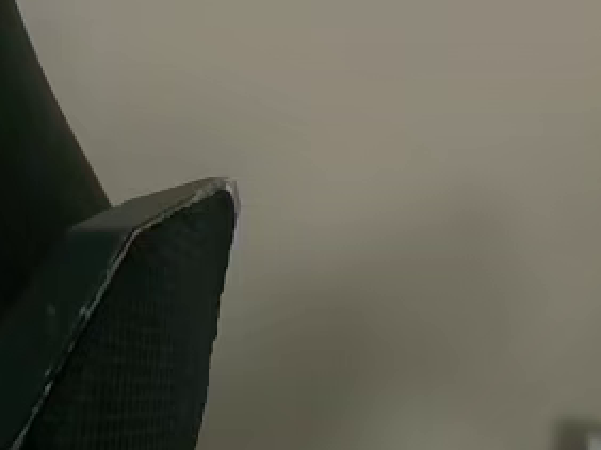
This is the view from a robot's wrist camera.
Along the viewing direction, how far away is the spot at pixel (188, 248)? Its depth is about 90 mm.
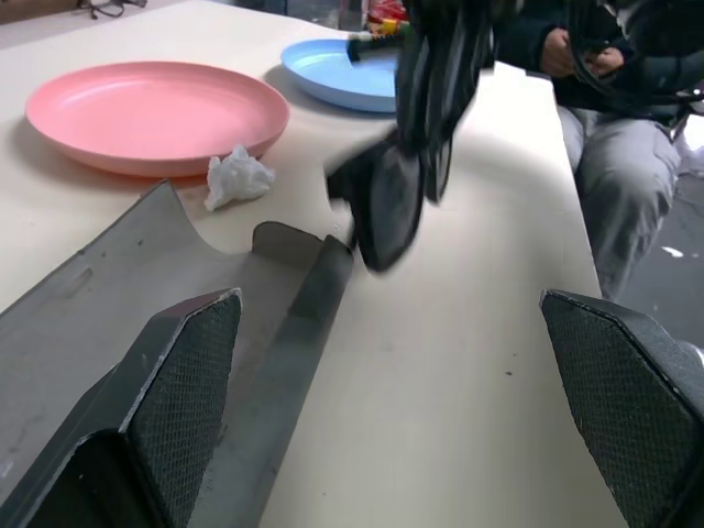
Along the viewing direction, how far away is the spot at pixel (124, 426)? Its depth is about 55 mm.
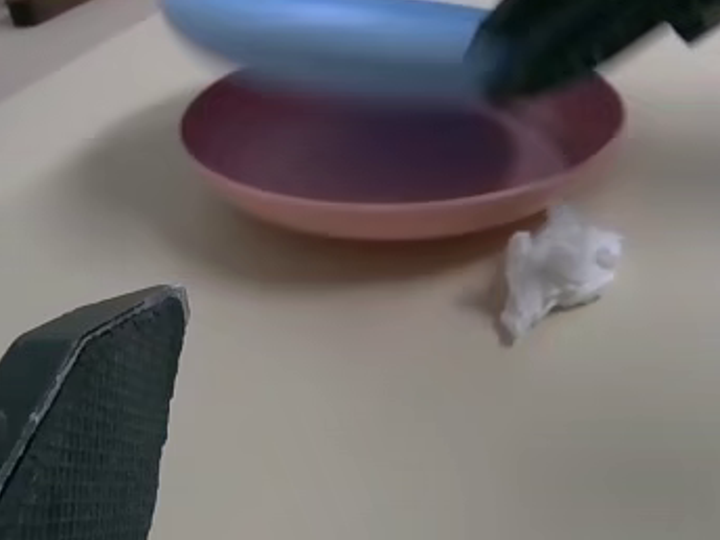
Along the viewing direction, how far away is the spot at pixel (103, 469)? Its depth is about 77 mm.
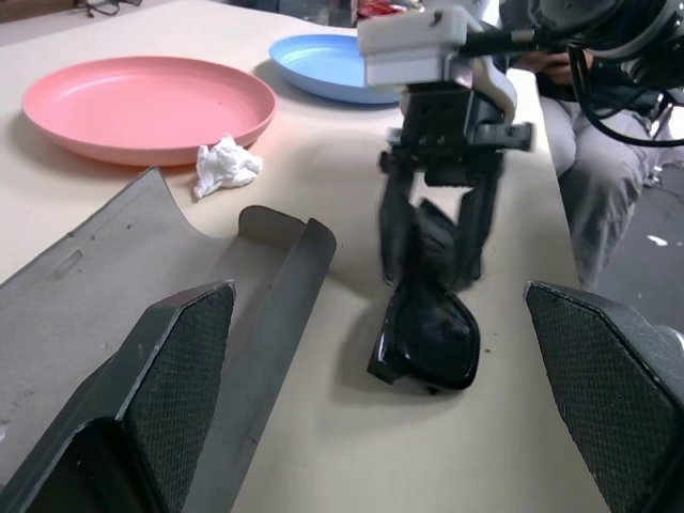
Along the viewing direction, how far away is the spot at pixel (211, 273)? Its depth is about 230 mm.
